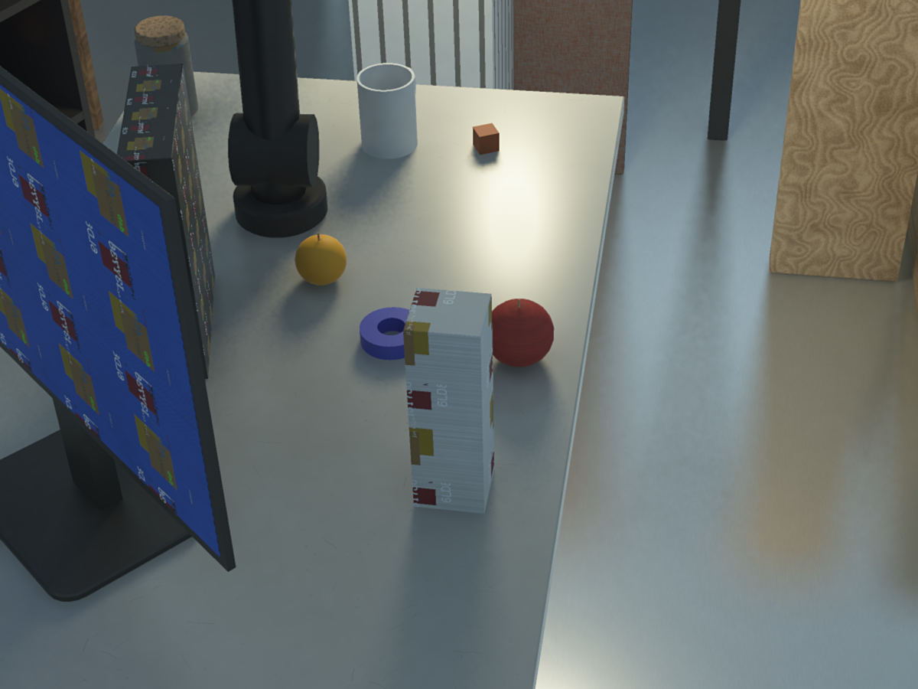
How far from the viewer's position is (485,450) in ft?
4.89

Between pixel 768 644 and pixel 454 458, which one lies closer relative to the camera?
pixel 454 458

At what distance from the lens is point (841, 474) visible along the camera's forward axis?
114.46 inches

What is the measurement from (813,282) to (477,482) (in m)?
2.04

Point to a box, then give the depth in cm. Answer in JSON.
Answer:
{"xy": [450, 398], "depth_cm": 143.8}

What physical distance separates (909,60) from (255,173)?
1.67 m

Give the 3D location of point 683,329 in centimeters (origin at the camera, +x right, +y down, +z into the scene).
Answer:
(47.2, -3.1, 326.1)

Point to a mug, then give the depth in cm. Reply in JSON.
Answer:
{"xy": [387, 110], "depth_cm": 199.9}

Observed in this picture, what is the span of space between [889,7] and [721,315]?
0.72 meters

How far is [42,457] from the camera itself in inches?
62.63

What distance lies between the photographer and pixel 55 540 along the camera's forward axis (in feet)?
4.91

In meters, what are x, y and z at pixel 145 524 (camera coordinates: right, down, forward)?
(-0.305, 0.175, 1.512)

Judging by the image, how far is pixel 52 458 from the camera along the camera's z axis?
1.59 m

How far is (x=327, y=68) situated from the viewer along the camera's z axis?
4.19 metres

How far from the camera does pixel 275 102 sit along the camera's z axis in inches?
71.87

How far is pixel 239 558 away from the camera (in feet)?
4.88

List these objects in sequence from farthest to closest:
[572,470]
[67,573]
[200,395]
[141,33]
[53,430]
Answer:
1. [572,470]
2. [141,33]
3. [53,430]
4. [67,573]
5. [200,395]

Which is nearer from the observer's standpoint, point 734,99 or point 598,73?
point 598,73

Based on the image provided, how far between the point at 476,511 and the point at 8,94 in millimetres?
606
